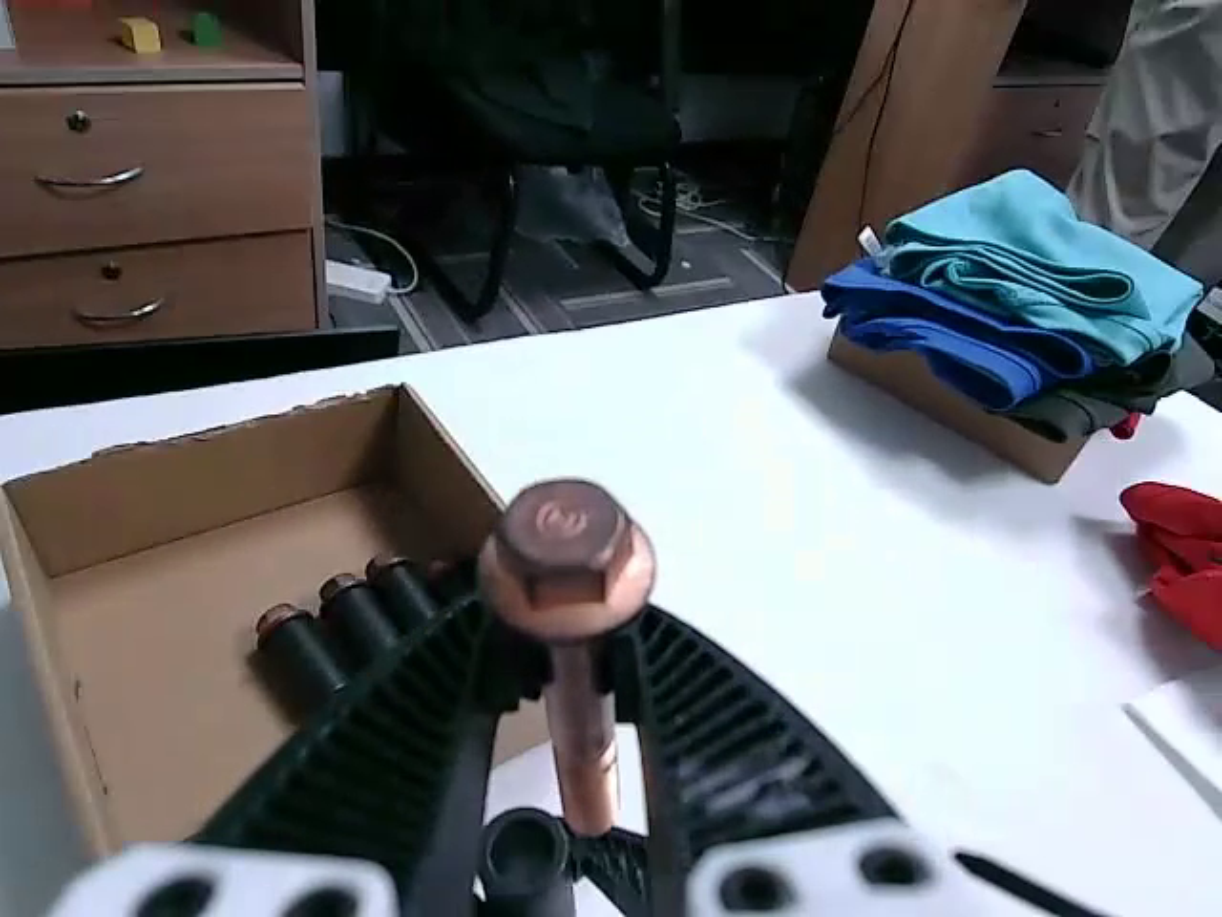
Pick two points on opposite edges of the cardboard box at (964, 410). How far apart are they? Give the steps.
True span ~ 13.8 cm
Opposite edges: (831, 345), (1071, 463)
Apparent span = sqrt((1071 - 831)**2 + (463 - 345)**2) = 267 px
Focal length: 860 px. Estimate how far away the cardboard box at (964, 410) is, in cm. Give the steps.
Distance = focal length * true span / apparent span = 860 * 13.8 / 267 = 44.4 cm
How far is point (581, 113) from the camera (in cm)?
141.9
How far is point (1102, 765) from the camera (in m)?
0.334
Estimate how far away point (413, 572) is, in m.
0.320
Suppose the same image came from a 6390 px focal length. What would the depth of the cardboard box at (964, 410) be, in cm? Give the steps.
Distance = focal length * true span / apparent span = 6390 * 13.8 / 267 = 330.3 cm
